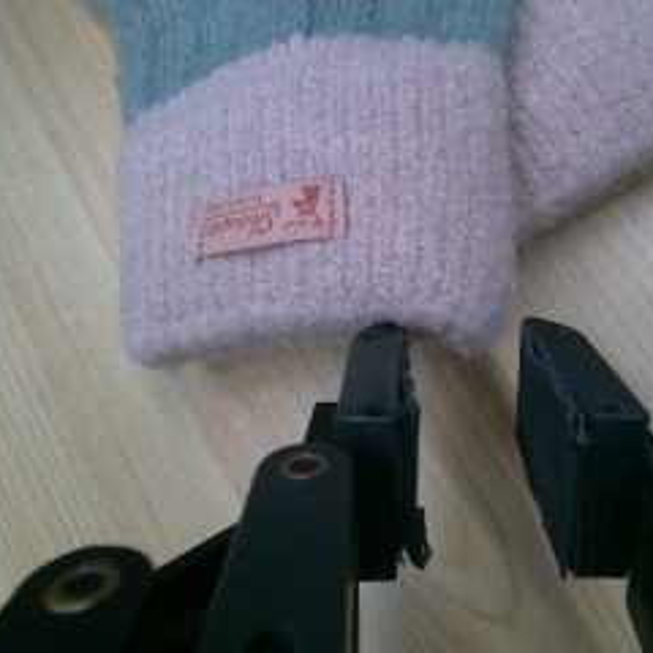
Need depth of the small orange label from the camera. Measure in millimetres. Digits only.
111

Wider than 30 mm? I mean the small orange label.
no

